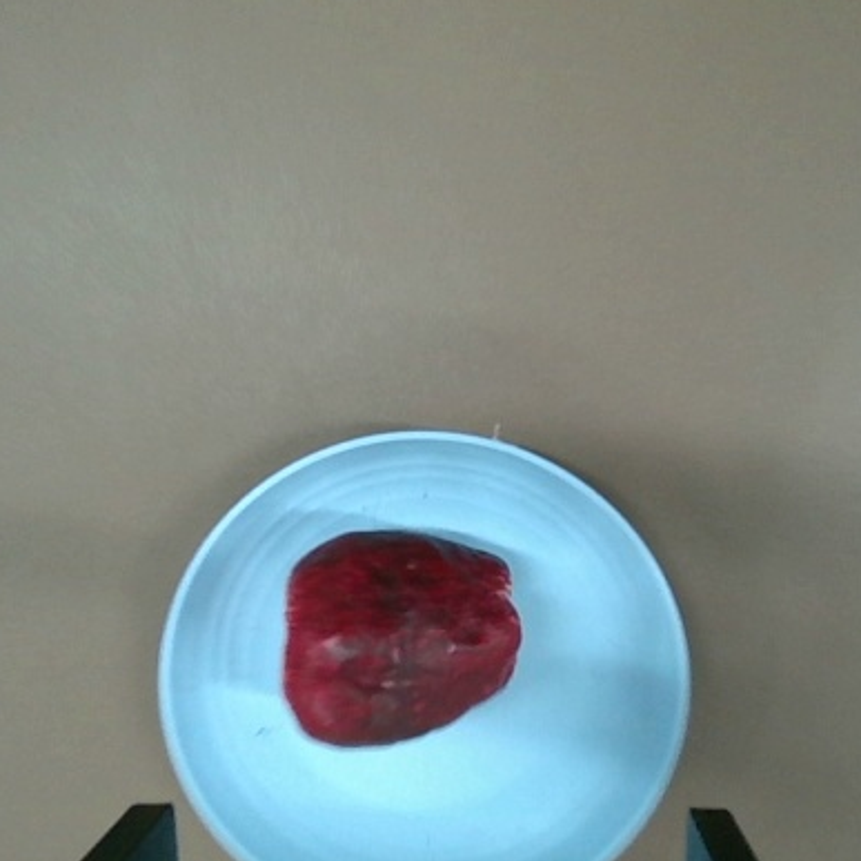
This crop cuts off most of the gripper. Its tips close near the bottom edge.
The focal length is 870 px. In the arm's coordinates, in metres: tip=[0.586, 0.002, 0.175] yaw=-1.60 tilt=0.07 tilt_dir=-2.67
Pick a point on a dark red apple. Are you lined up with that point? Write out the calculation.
Dark red apple: at (401, 621)
Where the gripper would land: (441, 673)
Gap right in the image ≈ -0.013 m
Gap up in the image ≈ 0.019 m
Image right, in the arm's axes = (cos(yaw), sin(yaw)) = (cos(-1.60), sin(-1.60)) = (-0.029, -1.000)
Image up, in the arm's axes = (-sin(yaw), cos(yaw)) = (1.000, -0.029)
Move = gap right × image right + gap up × image up = -0.013 × (-0.029, -1.000) + 0.019 × (1.000, -0.029) = (0.019, 0.012) m
New position = tip + move = (0.586, 0.002) + (0.019, 0.012) = (0.605, 0.014) m
Distance to move = √(0.019² + 0.012²) = 0.022 m
Lined up (within 0.02 m)? 0.022 ≥ 0.02, so no
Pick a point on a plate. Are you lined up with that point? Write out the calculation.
Plate: at (470, 824)
Where the gripper would land: (441, 673)
Gap right in the image ≈ 0.009 m
Gap up in the image ≈ -0.087 m
Image right, in the arm's axes = (cos(yaw), sin(yaw)) = (cos(-1.60), sin(-1.60)) = (-0.029, -1.000)
Image up, in the arm's axes = (-sin(yaw), cos(yaw)) = (1.000, -0.029)
Move = gap right × image right + gap up × image up = 0.009 × (-0.029, -1.000) + (-0.087) × (1.000, -0.029) = (-0.087, -0.006) m
New position = tip + move = (0.586, 0.002) + (-0.087, -0.006) = (0.499, -0.004) m
Distance to move = √((-0.087)² + (-0.006)²) = 0.087 m
Lined up (within 0.02 m)? 0.087 ≥ 0.02, so no
